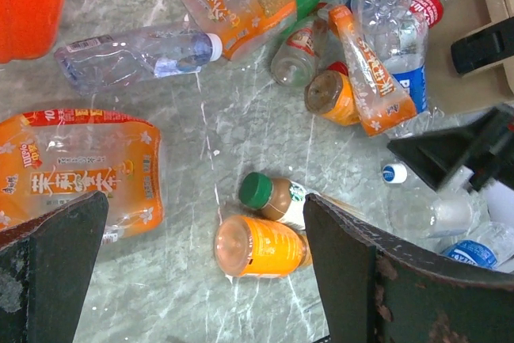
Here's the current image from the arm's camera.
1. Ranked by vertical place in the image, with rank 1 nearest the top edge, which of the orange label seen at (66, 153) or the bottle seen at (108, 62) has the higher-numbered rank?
the orange label
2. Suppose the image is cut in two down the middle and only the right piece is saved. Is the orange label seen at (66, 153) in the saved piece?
no
